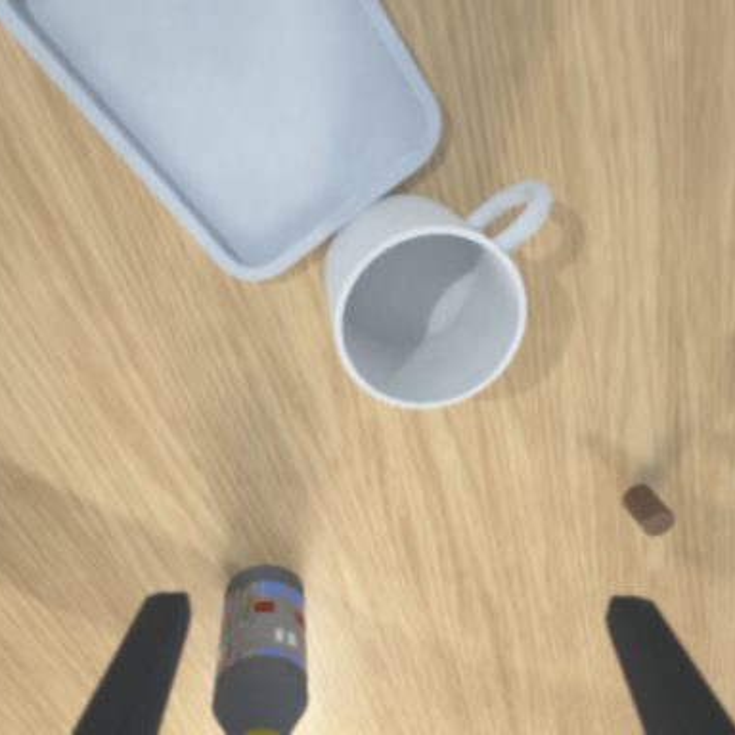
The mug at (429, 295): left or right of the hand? Right.
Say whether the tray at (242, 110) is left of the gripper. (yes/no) Yes.
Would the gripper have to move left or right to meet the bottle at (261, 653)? Left.
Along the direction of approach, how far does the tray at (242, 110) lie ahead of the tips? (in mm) 239 mm.
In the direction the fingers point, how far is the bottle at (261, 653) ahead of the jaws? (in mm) 168 mm.
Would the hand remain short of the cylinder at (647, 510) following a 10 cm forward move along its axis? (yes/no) Yes.
